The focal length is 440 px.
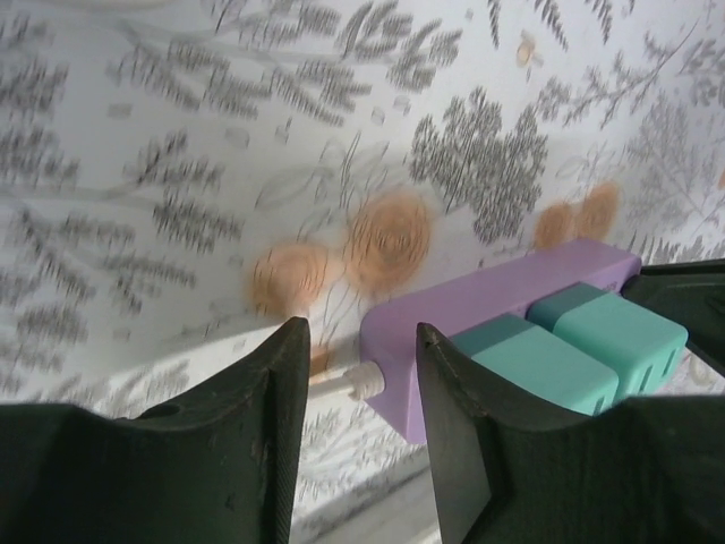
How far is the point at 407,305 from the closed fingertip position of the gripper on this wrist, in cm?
3.4

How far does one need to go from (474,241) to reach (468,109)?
0.057 metres

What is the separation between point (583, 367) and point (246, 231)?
0.117m

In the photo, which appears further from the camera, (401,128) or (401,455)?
(401,455)

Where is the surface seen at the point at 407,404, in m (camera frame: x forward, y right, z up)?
(0.158, 0.017, -0.047)

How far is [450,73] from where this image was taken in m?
0.156

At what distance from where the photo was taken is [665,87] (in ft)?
0.787

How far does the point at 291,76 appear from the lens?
0.411 feet

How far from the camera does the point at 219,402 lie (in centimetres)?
7.9

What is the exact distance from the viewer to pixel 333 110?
136 millimetres

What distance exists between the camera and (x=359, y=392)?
16.0 cm

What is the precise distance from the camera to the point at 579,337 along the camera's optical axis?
0.164 m

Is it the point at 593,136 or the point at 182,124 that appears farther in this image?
the point at 593,136

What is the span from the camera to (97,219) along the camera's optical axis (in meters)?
0.111

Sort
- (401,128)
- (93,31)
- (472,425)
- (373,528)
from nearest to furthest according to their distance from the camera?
(472,425) < (93,31) < (401,128) < (373,528)

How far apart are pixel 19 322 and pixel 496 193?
17.4 centimetres

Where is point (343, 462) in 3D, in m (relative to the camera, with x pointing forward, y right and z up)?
(0.202, -0.007, -0.087)

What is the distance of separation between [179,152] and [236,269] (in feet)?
0.126

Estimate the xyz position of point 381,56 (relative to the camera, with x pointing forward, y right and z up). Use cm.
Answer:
(13.9, 0.7, 6.8)

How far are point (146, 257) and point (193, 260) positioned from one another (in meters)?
0.013

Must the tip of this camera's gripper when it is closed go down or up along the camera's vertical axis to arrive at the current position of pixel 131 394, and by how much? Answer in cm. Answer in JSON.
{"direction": "down", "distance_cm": 1.8}

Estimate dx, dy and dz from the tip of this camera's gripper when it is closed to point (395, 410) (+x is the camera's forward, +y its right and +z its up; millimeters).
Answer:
(14, 13, -32)

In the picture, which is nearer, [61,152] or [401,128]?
[61,152]

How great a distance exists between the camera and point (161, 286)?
12.6 cm

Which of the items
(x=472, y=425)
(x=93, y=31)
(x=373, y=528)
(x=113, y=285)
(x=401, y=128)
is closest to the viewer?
(x=472, y=425)

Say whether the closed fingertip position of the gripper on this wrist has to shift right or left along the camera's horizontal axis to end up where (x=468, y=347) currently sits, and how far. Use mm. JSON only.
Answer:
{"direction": "right", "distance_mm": 37}
